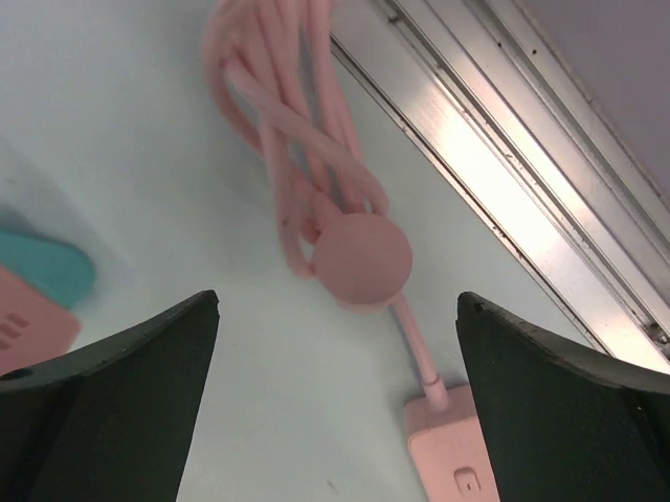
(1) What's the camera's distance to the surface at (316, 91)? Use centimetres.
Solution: Approximately 16.6 centimetres.
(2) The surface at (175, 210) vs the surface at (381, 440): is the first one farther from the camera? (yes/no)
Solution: No.
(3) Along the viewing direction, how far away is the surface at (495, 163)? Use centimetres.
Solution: Approximately 19.0 centimetres.
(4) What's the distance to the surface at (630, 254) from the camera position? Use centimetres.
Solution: Approximately 21.0 centimetres.
